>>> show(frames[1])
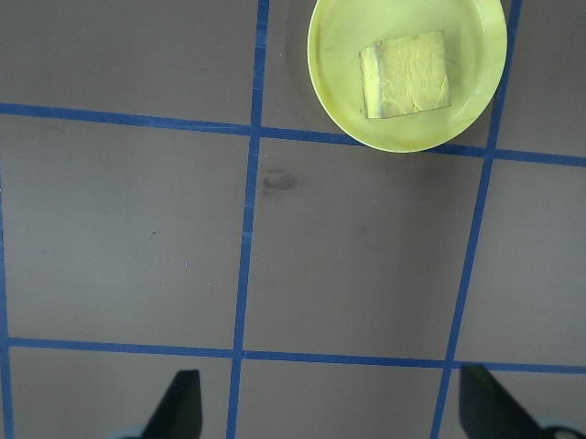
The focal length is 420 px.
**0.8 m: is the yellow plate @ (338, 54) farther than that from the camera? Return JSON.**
{"result": false}

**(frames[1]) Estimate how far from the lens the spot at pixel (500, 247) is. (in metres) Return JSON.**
{"result_m": 0.451}

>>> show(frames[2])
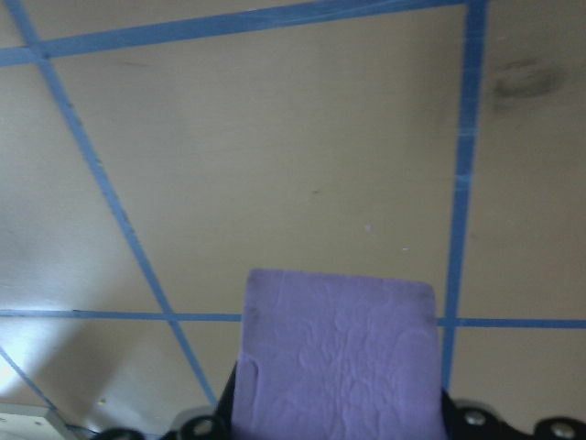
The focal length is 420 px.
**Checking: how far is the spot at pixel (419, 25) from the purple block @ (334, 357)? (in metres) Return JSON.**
{"result_m": 0.170}

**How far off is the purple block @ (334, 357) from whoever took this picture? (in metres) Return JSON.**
{"result_m": 0.113}

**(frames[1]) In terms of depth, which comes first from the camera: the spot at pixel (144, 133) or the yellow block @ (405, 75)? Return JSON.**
{"result": "yellow block @ (405, 75)"}

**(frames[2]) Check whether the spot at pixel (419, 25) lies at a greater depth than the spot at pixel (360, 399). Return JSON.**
{"result": true}

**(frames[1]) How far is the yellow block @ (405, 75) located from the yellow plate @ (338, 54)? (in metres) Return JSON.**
{"result_m": 0.078}

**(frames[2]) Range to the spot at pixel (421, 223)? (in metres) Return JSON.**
{"result_m": 0.282}

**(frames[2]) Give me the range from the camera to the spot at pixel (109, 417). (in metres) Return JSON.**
{"result_m": 0.542}

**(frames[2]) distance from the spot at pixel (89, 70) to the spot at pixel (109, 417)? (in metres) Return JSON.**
{"result_m": 0.466}

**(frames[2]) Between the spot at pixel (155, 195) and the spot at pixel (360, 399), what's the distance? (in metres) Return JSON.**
{"result_m": 0.235}

